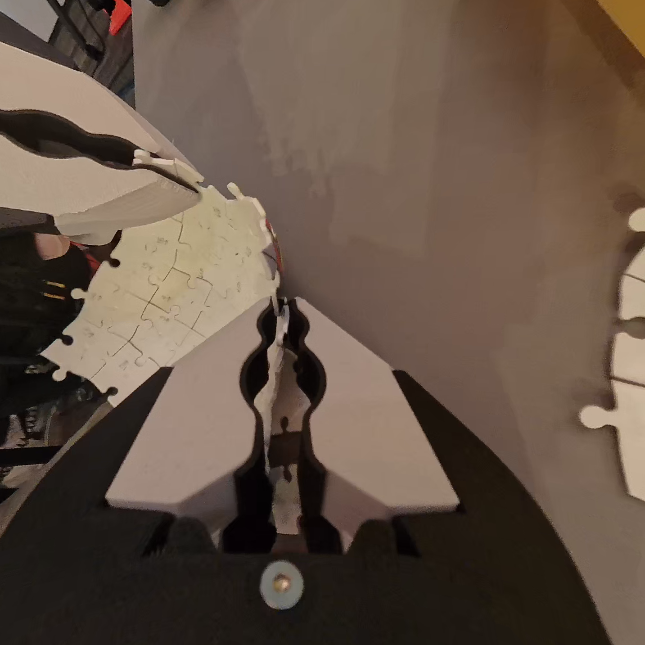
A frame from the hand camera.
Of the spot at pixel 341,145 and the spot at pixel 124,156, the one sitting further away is the spot at pixel 341,145.
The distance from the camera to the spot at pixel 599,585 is 95mm.
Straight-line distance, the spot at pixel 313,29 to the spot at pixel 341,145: 82mm.
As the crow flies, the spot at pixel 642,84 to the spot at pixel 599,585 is 132mm.
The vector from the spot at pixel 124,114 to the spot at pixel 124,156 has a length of 15mm.
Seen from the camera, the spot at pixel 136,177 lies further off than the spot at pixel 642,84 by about 21mm.
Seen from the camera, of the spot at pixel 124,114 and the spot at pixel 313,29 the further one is the spot at pixel 313,29.
